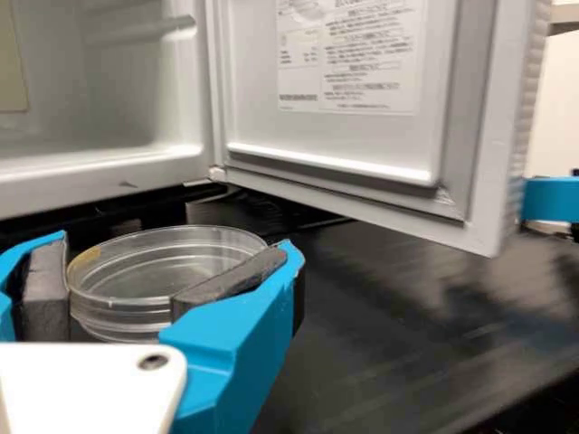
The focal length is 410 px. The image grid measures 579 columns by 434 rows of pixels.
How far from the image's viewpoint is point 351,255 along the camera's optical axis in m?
0.356

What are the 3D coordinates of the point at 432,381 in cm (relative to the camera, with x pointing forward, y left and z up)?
(20.9, -7.5, -8.5)

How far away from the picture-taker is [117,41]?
56.1 centimetres

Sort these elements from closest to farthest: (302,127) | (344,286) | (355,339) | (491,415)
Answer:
(491,415), (355,339), (344,286), (302,127)

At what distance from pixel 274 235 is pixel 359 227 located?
89 mm

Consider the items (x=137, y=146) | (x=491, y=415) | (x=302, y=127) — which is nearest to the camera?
(x=491, y=415)

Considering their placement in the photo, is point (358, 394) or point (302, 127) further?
point (302, 127)

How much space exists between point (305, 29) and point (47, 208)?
0.273 metres

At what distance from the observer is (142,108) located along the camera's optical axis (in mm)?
553

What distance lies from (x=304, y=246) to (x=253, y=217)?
0.102 meters

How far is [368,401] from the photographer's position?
19.6 centimetres

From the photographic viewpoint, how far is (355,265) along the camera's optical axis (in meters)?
0.338

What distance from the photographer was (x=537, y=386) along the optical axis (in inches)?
8.05

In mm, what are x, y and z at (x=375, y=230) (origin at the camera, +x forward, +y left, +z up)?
(414, -92, -17)

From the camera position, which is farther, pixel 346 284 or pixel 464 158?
pixel 346 284

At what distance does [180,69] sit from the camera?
1.555ft

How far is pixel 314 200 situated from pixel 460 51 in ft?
0.549

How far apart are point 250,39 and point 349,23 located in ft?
0.428

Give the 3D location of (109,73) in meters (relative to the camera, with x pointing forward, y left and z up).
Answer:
(0.591, 0.254, 0.202)

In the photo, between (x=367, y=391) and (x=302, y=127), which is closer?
(x=367, y=391)

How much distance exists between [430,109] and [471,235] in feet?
0.272

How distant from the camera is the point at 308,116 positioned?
350 mm

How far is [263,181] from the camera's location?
418 millimetres
